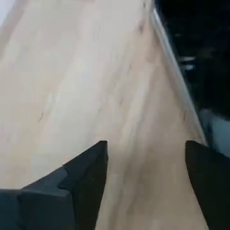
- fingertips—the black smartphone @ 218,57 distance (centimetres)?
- About 7.2 centimeters straight-line.
